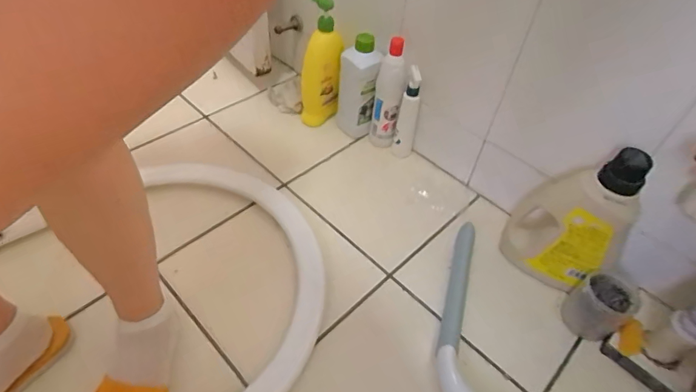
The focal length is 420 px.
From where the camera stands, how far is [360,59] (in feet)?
2.974

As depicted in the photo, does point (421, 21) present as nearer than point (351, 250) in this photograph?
No

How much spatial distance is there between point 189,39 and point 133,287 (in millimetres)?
477

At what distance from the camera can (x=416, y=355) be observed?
0.697 metres

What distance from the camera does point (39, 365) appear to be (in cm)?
62.3

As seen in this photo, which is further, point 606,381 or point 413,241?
point 413,241

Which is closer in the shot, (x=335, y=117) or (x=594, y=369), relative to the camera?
(x=594, y=369)

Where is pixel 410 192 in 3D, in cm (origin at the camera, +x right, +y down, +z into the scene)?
(13.6, -0.9, 92.6)

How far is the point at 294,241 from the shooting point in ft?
2.594

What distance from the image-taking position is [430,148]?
0.964m

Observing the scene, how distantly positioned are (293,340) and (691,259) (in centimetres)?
61.2

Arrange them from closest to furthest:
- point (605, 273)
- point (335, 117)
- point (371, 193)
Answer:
point (605, 273)
point (371, 193)
point (335, 117)

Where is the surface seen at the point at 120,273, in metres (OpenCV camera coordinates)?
(-0.278, 0.094, 0.517)

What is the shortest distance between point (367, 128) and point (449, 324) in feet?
1.600

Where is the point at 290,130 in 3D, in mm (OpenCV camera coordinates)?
(-151, -169, 1099)

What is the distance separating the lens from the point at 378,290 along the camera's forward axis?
758 millimetres

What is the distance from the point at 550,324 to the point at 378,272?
0.306 metres

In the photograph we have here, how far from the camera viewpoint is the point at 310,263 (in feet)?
2.474

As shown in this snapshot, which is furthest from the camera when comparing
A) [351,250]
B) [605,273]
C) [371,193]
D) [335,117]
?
[335,117]

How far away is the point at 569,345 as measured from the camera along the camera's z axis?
701 mm

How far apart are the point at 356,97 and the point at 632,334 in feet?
2.233

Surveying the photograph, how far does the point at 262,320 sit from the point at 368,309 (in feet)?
0.598

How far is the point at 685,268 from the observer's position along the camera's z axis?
2.118 feet
